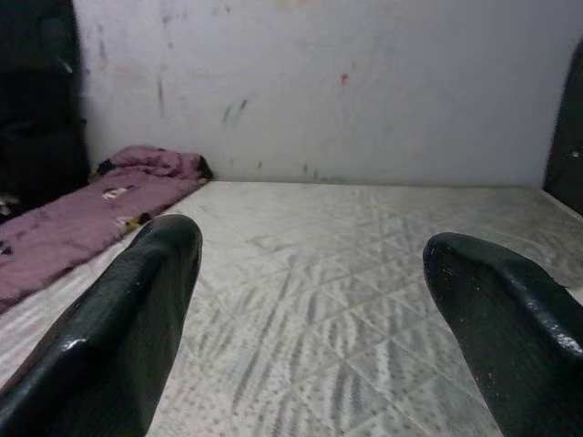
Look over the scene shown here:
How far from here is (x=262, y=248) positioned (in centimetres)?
94.3

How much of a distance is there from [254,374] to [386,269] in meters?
0.40

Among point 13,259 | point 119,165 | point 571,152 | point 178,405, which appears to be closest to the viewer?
point 178,405

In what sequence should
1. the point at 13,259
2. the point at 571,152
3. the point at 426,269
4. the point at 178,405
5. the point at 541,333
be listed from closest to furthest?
the point at 541,333, the point at 426,269, the point at 178,405, the point at 13,259, the point at 571,152

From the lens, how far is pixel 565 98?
1144 mm

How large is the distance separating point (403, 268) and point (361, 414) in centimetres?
40.7

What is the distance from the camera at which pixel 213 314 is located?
0.70 metres

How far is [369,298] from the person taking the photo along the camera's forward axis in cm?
72.5

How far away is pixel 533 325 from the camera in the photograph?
6.2cm

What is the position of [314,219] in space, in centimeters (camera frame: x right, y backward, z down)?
(6.5, -110.5, 0.2)

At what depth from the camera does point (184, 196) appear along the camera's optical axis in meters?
1.33

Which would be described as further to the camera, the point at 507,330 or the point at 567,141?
the point at 567,141

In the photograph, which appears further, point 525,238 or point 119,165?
point 119,165

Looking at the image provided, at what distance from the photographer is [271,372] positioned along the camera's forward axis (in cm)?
55.6

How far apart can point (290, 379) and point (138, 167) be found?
123.7cm

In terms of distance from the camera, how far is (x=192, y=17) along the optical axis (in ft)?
4.38

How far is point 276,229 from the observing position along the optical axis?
1042 mm

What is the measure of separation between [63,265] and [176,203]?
46.6 centimetres

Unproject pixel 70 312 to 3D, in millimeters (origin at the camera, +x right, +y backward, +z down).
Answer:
(-38, -62, 16)

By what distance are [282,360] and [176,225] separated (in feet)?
1.75

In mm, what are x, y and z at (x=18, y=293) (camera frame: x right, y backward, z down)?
(-574, -763, 156)

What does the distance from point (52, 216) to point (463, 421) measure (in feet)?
4.02

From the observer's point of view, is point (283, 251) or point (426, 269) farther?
point (283, 251)
